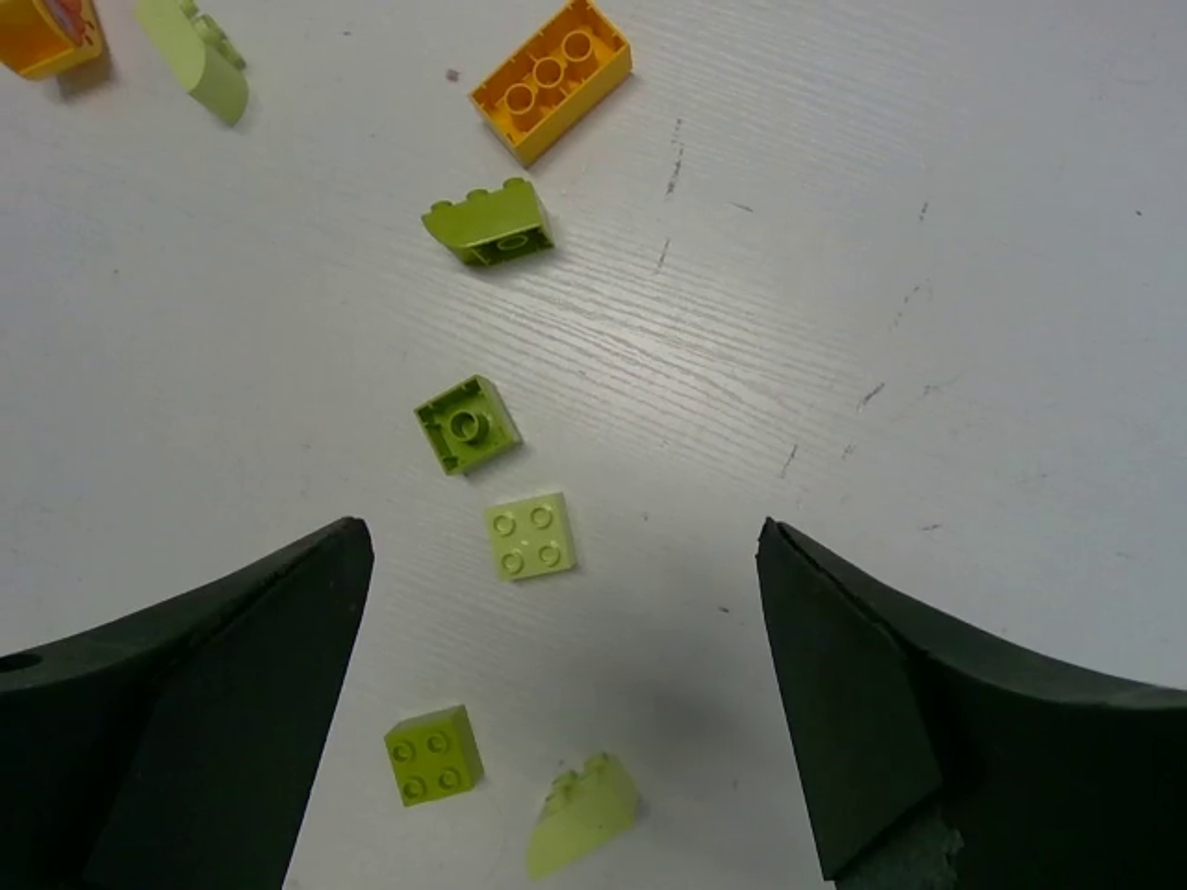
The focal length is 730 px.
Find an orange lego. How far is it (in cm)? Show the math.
Position in the image: (575, 60)
Opposite edges: (523, 46), (584, 113)
Size in the image = sqrt((584 - 523)^2 + (113 - 46)^2) = 91 px
Physical size ≈ 3.6 cm
Depth = focal length * physical size / size in the image = 730 * 3.6 / 91 = 28.9 cm
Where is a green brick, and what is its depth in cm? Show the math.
Position in the image: (468, 425)
Opposite edges: (430, 445), (503, 406)
Size in the image = sqrt((503 - 430)^2 + (445 - 406)^2) = 83 px
Physical size ≈ 3.6 cm
Depth = focal length * physical size / size in the image = 730 * 3.6 / 83 = 31.7 cm
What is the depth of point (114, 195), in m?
0.347
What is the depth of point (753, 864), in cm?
30.7
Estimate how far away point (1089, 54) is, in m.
0.295
